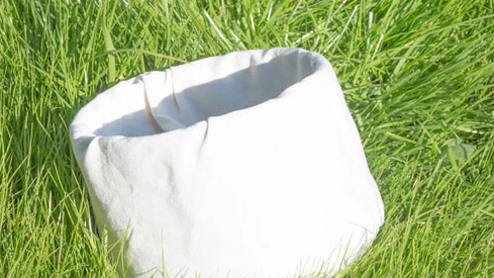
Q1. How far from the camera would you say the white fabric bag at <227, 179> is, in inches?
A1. 42.3 in.

